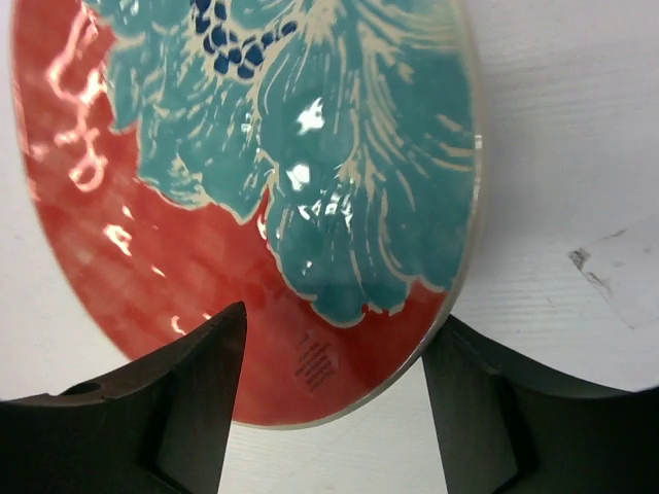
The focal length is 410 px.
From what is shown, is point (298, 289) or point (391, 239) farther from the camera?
point (298, 289)

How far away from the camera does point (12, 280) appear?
11.83 inches

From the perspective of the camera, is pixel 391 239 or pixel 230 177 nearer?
pixel 391 239

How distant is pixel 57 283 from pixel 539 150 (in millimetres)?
315

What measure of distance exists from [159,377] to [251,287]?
95 millimetres

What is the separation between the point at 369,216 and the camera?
0.470 ft

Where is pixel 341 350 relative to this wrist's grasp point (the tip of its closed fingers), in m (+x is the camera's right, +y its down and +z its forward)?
(0.005, 0.015, 0.006)

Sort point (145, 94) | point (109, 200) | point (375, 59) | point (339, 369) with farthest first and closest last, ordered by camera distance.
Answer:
point (109, 200) → point (145, 94) → point (339, 369) → point (375, 59)

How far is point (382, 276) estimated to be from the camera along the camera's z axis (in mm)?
144

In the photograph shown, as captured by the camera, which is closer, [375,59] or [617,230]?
[375,59]

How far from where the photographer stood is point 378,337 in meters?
0.147

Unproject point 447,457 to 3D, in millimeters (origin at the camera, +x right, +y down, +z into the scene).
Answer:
(31, 57, 111)

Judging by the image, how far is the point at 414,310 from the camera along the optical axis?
140mm

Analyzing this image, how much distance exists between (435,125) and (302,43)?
5.6 cm

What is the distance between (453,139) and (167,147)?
0.122 m

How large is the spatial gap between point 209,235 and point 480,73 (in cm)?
13.6

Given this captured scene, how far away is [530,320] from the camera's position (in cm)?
19.1

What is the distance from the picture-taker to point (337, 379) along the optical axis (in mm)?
153

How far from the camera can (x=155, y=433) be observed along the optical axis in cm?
7.5

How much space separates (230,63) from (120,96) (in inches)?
2.31

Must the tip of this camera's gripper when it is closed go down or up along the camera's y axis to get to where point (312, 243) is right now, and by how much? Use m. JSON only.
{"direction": "up", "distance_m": 0.026}

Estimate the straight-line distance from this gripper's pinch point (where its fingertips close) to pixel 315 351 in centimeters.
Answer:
2.1

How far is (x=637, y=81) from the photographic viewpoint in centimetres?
15.4

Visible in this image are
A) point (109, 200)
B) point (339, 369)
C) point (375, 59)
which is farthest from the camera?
point (109, 200)

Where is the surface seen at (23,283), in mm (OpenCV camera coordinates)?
(-232, 25, 298)

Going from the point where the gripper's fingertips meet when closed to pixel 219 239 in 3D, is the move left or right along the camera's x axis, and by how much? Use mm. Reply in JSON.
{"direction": "left", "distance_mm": 49}

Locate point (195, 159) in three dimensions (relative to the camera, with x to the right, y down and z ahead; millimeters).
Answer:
(-60, -39, 174)
